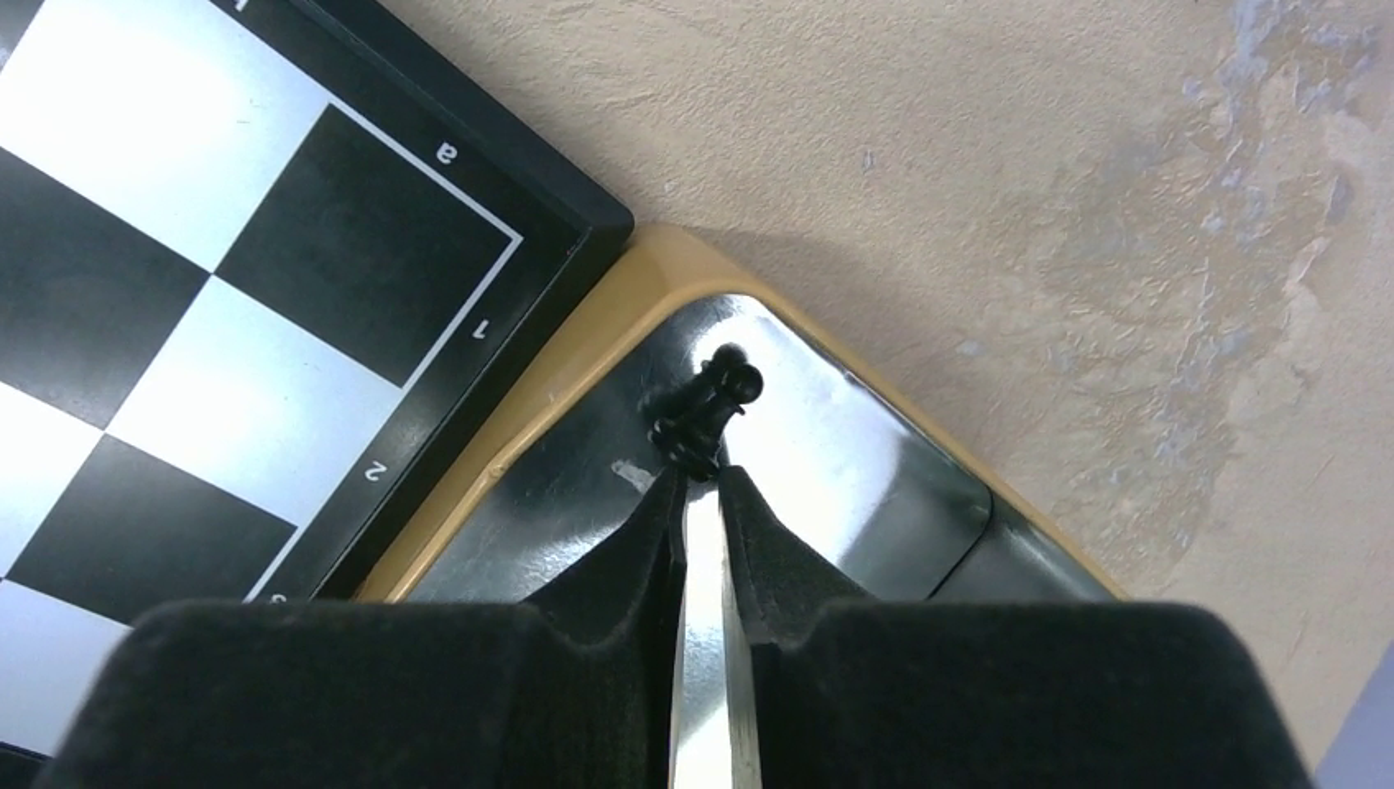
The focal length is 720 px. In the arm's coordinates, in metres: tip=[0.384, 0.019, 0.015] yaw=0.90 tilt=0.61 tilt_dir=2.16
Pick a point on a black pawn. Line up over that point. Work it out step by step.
Black pawn: pixel (684, 436)
Where the gripper would land: (698, 470)
Gap right in the image ≈ -0.003 m
Gap up in the image ≈ 0.009 m
Image right, in the arm's axes = (cos(yaw), sin(yaw)) = (cos(0.90), sin(0.90)) = (0.622, 0.783)
Image up, in the arm's axes = (-sin(yaw), cos(yaw)) = (-0.783, 0.622)
Move = gap right × image right + gap up × image up = -0.003 × (0.622, 0.783) + 0.009 × (-0.783, 0.622) = (-0.009, 0.003) m
New position = tip + move = (0.384, 0.019) + (-0.009, 0.003) = (0.375, 0.022) m
Distance to move = √((-0.009)² + 0.003²) = 0.009 m
Lined up already (within 0.02 m)? 0.009 < 0.02, so yes
